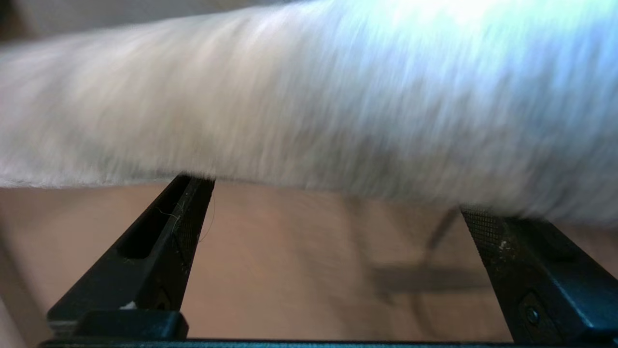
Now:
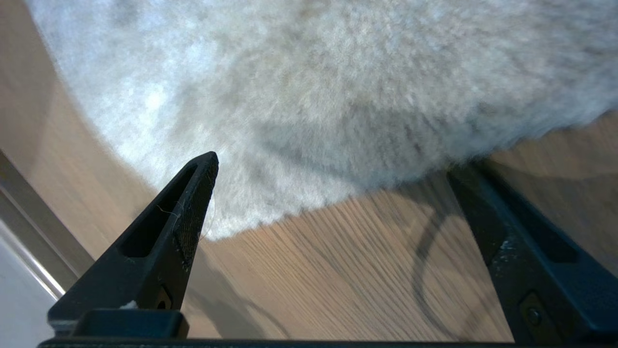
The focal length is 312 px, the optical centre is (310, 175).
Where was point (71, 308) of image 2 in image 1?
on the gripper
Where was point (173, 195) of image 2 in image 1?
on the gripper
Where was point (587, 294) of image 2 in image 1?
on the gripper
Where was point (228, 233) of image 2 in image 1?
hidden
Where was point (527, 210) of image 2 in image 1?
on the gripper
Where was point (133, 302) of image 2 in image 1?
on the gripper
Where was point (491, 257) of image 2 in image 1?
on the gripper
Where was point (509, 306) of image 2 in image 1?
on the gripper
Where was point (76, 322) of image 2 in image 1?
on the gripper
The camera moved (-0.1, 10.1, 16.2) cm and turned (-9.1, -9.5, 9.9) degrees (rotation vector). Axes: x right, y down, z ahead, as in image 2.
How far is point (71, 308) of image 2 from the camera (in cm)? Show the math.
Match in image 1: it moves with the camera, so can't triangulate
Depth by eye ≈ 6.2 cm
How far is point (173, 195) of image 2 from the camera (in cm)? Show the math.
Match in image 1: it moves with the camera, so can't triangulate
Depth by eye ≈ 9.4 cm
